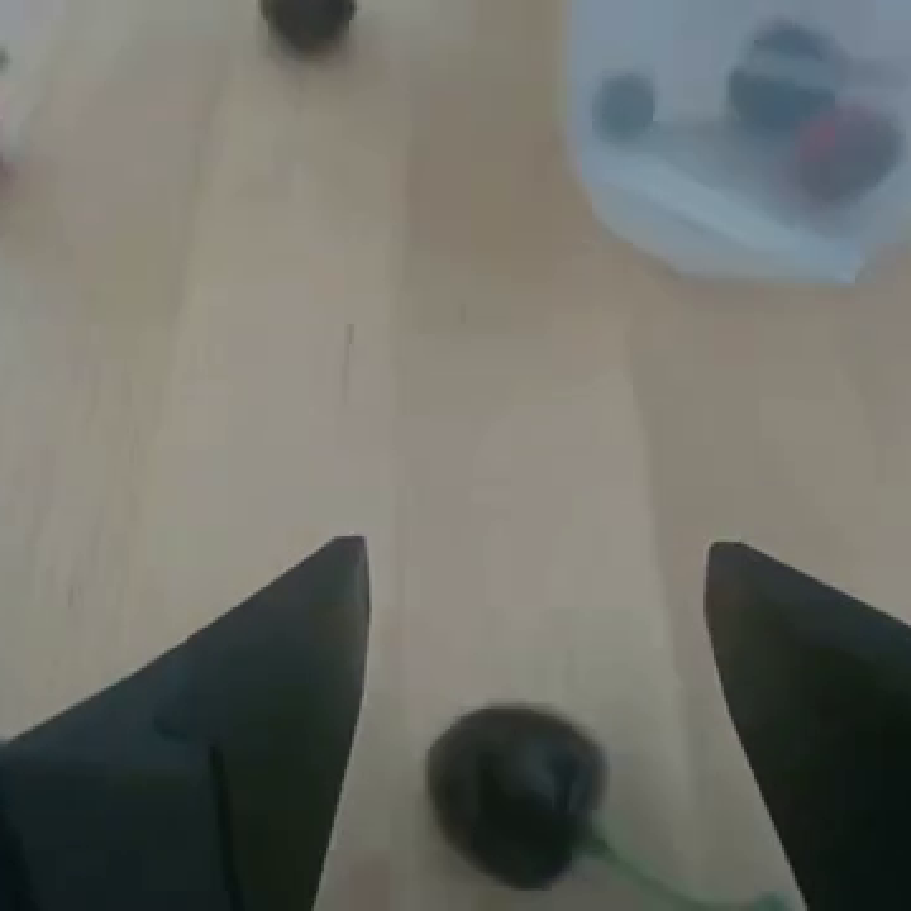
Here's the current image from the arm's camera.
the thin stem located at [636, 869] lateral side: right
